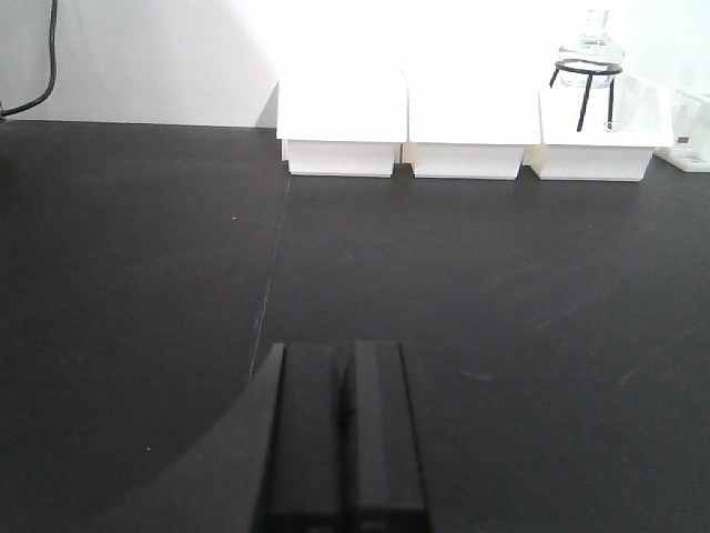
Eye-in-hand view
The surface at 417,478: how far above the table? Its height is 7.0 inches.
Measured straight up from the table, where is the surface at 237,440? Its height is 6.9 inches.
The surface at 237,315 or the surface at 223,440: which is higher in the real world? It's the surface at 223,440.
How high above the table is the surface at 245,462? Its height is 7.0 inches.
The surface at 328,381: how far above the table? It's 6.8 inches up.
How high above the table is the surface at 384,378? Its height is 6.8 inches.
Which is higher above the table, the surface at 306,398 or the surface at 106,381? The surface at 306,398 is higher.
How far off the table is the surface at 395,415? Its height is 6.9 inches.
